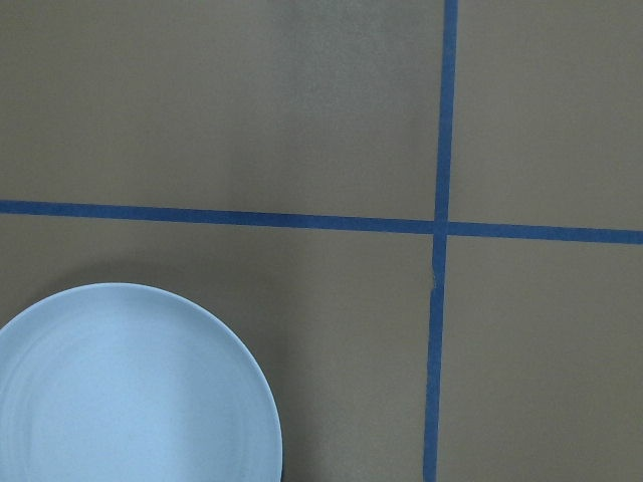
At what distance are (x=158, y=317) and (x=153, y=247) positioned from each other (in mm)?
53

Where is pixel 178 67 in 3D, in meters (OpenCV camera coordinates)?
(-0.109, -0.130, 0.350)

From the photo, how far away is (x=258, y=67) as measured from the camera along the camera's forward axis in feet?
1.15

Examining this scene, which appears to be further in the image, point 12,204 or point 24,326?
point 12,204

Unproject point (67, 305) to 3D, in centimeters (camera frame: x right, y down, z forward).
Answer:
(-17.9, 4.7, 32.6)

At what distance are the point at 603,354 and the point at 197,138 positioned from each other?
0.34 metres

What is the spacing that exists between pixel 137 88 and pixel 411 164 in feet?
0.70

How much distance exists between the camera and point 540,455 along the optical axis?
1.109 ft

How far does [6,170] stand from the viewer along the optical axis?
350mm

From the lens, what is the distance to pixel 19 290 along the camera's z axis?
348 millimetres

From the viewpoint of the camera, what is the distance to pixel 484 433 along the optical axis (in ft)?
1.11

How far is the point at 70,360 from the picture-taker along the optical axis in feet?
1.11

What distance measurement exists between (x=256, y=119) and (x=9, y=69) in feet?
0.64

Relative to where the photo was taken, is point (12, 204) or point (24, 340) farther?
point (12, 204)

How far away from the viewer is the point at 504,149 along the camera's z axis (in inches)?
13.57

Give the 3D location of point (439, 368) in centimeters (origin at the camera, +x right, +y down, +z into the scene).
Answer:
(8.6, 9.4, 34.1)

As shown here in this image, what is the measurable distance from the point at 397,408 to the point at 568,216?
0.621 feet

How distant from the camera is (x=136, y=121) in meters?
0.35

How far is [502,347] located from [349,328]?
11.3 cm

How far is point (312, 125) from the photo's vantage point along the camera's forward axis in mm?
348
